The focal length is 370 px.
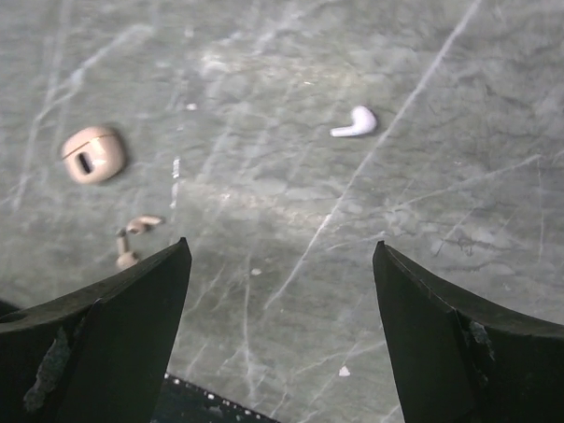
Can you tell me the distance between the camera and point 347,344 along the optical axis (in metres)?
0.287

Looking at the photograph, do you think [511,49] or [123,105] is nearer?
[511,49]

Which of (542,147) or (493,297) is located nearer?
(542,147)

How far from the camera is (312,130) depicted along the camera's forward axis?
263 mm

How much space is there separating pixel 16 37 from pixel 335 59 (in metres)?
0.307

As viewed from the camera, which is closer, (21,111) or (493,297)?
(493,297)

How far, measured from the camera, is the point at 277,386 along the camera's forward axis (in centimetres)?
32.0

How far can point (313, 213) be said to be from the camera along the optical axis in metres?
0.276

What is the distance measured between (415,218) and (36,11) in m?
0.371

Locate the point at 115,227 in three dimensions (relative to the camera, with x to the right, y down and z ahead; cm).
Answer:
(-15.7, 1.5, 34.9)

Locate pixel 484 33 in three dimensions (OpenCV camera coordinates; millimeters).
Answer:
(122, -107, 213)

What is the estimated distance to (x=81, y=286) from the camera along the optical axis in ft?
1.256

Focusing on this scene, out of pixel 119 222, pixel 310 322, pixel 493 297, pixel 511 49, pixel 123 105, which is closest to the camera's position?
pixel 511 49

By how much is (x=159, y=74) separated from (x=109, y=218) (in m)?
0.142

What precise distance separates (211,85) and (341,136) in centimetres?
11.0

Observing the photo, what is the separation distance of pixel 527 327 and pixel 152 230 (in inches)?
12.35

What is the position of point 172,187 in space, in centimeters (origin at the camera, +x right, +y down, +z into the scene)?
(-9.4, -2.1, 31.7)

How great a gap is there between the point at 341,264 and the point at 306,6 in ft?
0.606

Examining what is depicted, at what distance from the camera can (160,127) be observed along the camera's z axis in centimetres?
30.9

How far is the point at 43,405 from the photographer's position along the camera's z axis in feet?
0.224

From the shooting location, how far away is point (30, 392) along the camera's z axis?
0.064m

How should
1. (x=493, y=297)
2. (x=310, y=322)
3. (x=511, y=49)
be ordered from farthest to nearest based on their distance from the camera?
1. (x=310, y=322)
2. (x=493, y=297)
3. (x=511, y=49)

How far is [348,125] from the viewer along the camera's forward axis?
0.832 feet
